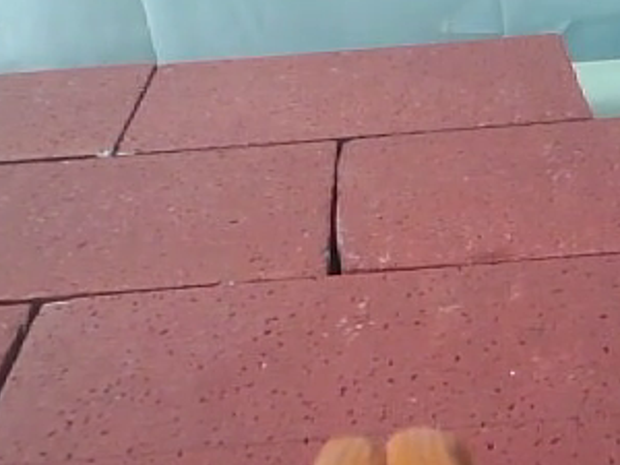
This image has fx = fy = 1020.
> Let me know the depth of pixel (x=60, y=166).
Looks like 513mm.
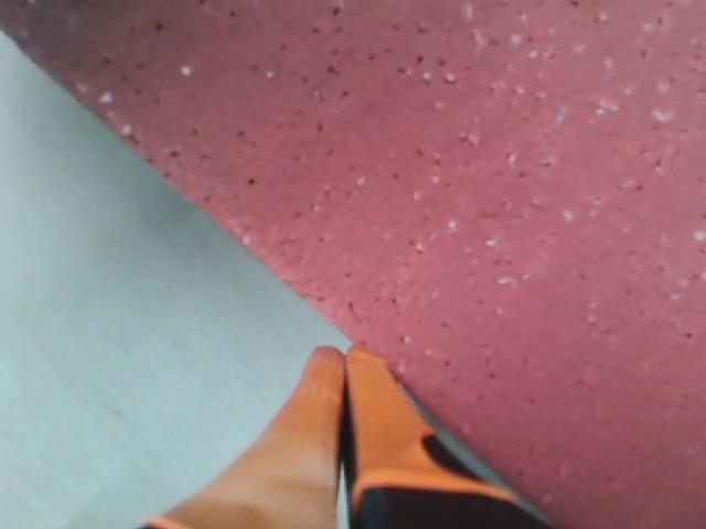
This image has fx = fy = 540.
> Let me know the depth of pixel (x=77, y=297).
Looks like 153mm.
